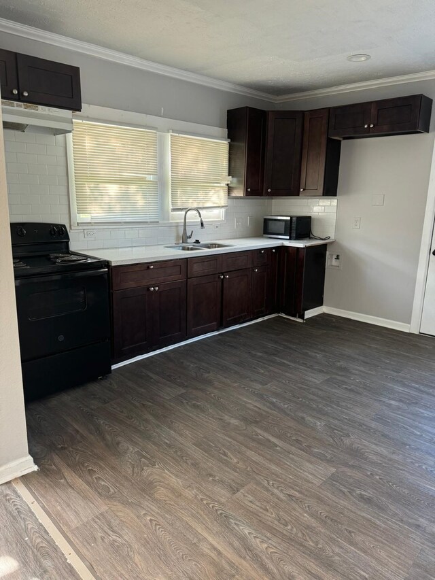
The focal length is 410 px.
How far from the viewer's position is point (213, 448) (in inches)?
91.6

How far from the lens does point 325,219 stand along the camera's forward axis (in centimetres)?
488

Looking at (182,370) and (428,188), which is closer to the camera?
(182,370)

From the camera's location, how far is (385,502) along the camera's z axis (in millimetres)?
1938

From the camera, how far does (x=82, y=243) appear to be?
3.57m

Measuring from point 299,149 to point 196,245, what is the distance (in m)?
1.64

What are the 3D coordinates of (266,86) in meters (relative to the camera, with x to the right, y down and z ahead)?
(0.55, -2.27, 4.54)

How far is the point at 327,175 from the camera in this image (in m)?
4.54

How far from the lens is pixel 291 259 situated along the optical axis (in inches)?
181

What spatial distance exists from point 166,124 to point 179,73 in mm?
510

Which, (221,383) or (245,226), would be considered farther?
(245,226)

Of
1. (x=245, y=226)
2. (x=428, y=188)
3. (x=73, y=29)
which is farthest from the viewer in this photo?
(x=245, y=226)

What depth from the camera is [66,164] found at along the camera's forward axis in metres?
3.37

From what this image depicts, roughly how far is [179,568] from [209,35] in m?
3.35

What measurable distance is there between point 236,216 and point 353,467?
11.0 feet

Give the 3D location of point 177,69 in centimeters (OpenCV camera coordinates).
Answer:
(-38, -213, 394)

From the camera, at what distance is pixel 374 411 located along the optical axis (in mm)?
2768

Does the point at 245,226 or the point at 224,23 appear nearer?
the point at 224,23

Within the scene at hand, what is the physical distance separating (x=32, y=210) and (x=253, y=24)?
215 centimetres

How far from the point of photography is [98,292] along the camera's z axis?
2.97 metres

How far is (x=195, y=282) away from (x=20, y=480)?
2.17m

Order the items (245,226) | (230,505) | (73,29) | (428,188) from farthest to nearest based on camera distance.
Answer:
(245,226) > (428,188) > (73,29) > (230,505)

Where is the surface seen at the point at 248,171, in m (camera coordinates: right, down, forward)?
(0.35, -1.34, 4.61)
